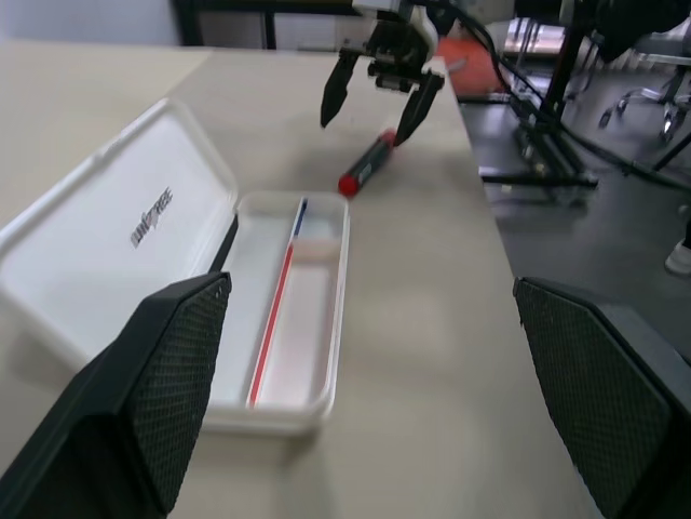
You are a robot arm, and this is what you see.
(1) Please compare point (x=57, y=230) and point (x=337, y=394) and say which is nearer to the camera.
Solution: point (x=57, y=230)
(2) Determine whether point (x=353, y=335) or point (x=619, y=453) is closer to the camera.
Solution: point (x=619, y=453)
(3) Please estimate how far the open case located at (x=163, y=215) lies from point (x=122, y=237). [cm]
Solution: approx. 3.7 centimeters
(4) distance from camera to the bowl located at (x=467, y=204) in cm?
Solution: no bowl in view
